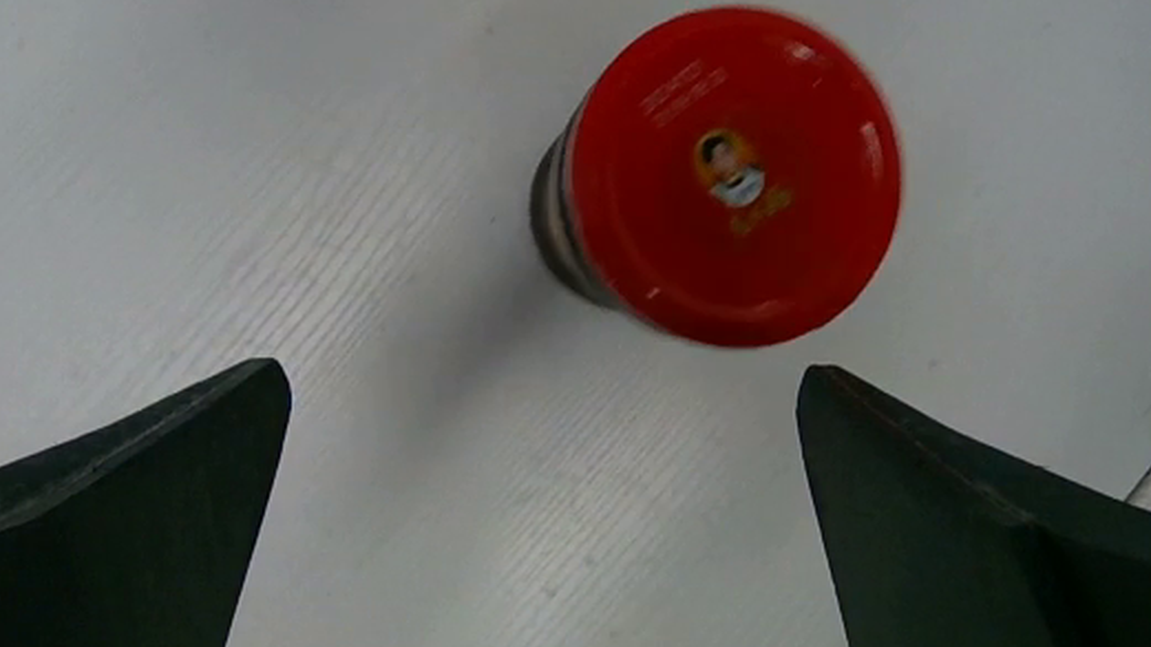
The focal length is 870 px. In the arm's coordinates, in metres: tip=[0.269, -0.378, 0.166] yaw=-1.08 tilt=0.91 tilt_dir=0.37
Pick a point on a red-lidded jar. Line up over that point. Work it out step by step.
Red-lidded jar: at (719, 193)
Spot straight below the gripper: (492, 343)
Offset right in the picture ≈ 0.033 m
Offset up in the picture ≈ 0.034 m
Picture right, in the arm's axes = (cos(yaw), sin(yaw)) = (cos(-1.08), sin(-1.08)) = (0.471, -0.882)
Picture up, in the arm's axes = (-sin(yaw), cos(yaw)) = (0.882, 0.471)
Move = offset right × picture right + offset up × picture up = 0.033 × (0.471, -0.882) + 0.034 × (0.882, 0.471) = (0.046, -0.013) m
New position = tip + move = (0.269, -0.378) + (0.046, -0.013) = (0.315, -0.391) m
Length of the move = √(0.046² + (-0.013)²) = 0.048 m
Lined up already (within 0.02 m)? 0.048 ≥ 0.02, so no
